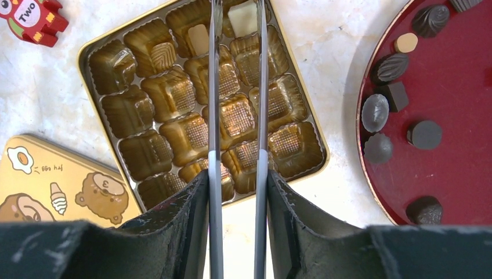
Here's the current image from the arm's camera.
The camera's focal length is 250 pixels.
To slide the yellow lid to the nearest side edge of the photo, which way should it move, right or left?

left

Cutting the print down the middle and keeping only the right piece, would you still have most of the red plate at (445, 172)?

yes

